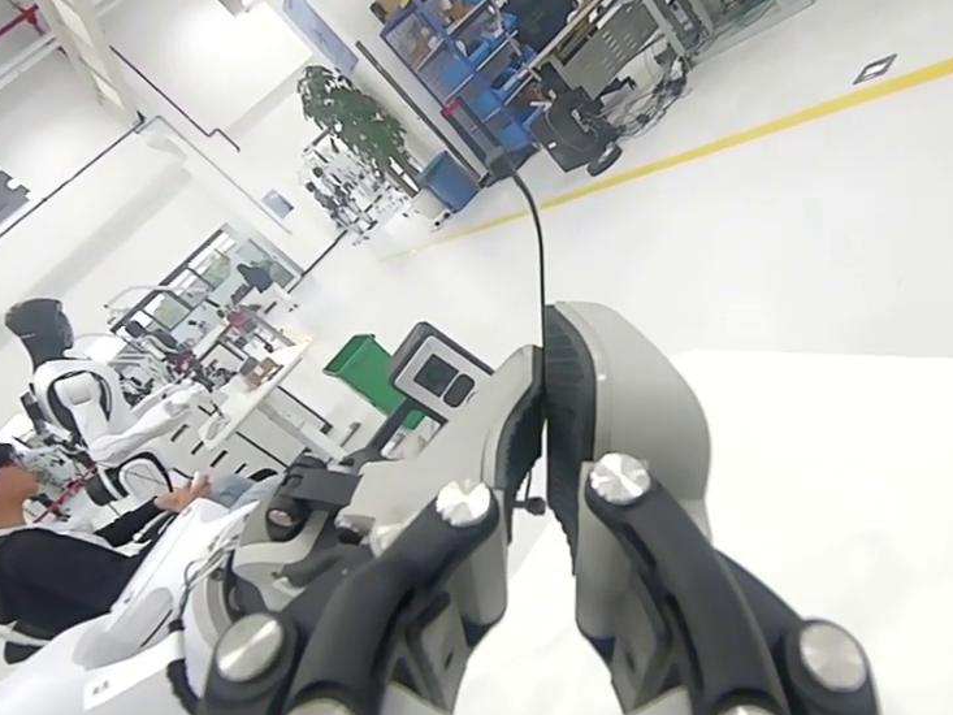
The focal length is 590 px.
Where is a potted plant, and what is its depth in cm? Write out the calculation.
Location: (330, 100)
Endpoints: (301, 78), (405, 160)
Apparent size = sqrt((405 - 301)^2 + (160 - 78)^2) = 132 px
Actual size ≈ 115.9 cm
Depth = focal length * actual size / apparent size = 590 * 115.9 / 132 = 518.0 cm
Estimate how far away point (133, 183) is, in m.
5.76
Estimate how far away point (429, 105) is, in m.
4.90
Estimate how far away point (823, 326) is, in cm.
148.9
